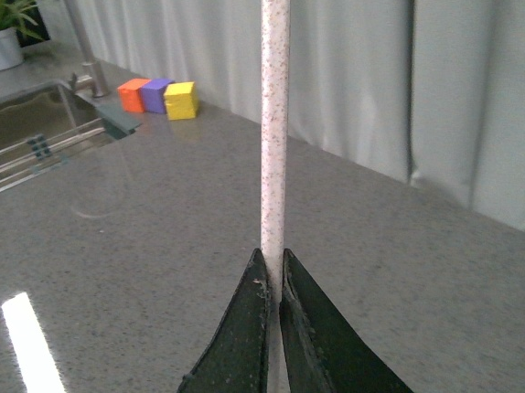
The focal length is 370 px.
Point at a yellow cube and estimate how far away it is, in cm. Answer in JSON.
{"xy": [180, 96], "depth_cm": 80.4}
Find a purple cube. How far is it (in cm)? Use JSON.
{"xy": [152, 91], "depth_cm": 85.3}
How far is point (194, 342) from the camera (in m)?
0.369
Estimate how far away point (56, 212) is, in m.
0.596
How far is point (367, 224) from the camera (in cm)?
47.5
